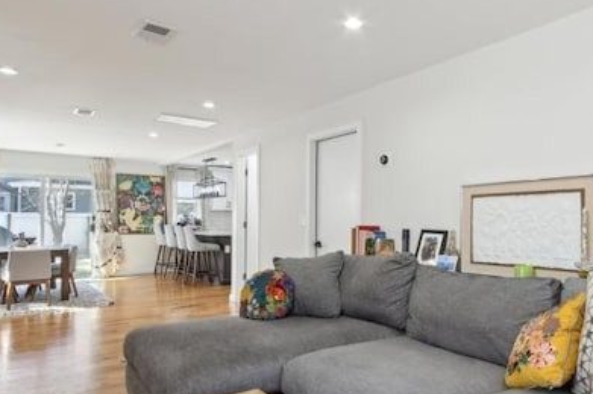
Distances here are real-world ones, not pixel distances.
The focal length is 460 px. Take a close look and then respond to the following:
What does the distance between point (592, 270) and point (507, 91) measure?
1.25 metres

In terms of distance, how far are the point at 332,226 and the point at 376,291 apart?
1.84 m

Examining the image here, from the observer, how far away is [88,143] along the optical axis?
7.82 metres

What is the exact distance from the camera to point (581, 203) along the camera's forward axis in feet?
7.71

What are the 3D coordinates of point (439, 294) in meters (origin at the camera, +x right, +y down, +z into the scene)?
(0.78, 0.54, 2.43)

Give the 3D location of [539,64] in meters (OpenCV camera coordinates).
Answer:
(1.46, -0.80, 2.64)

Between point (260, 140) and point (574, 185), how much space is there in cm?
415

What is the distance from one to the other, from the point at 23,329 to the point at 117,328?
0.92m

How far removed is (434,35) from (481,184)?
3.31 feet

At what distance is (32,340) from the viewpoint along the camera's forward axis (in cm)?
468

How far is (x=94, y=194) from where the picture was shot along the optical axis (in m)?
9.49

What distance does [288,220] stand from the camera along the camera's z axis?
17.3ft

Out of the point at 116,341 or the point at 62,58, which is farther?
the point at 116,341

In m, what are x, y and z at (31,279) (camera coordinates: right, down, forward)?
(-3.23, 1.04, 6.20)

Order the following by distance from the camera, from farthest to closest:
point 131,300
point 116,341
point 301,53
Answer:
point 131,300 → point 116,341 → point 301,53

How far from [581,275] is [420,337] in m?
0.91

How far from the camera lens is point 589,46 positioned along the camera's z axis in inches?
93.8

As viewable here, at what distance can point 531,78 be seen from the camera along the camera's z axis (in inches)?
106

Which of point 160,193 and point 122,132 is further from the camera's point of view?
point 160,193

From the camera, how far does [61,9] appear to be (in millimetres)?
2907

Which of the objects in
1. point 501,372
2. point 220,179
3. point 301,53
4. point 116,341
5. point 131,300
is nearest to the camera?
point 501,372

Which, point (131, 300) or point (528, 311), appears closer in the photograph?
point (528, 311)

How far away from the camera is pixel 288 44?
127 inches
